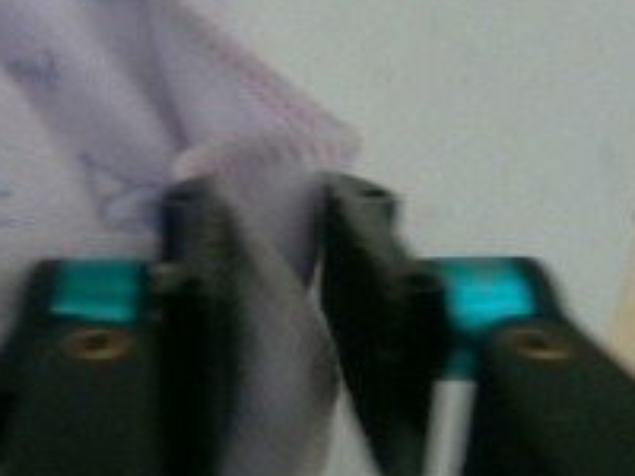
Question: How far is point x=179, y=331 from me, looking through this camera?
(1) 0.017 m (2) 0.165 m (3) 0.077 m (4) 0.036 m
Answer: (3)

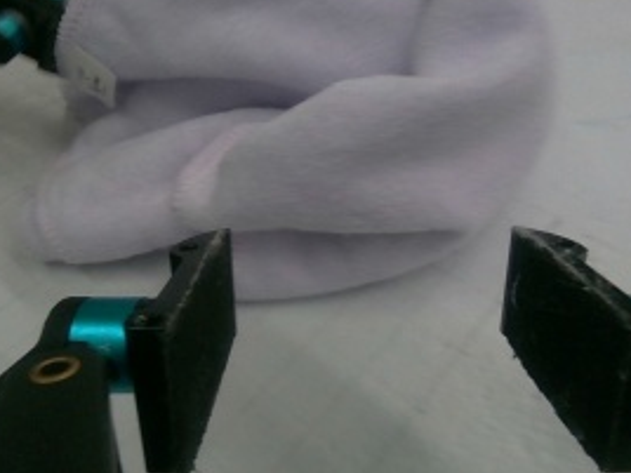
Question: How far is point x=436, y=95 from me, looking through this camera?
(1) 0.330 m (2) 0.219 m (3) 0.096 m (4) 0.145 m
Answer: (4)

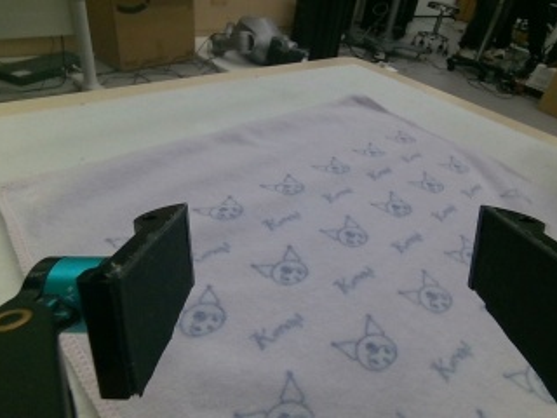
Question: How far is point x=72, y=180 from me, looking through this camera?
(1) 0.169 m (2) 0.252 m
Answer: (2)

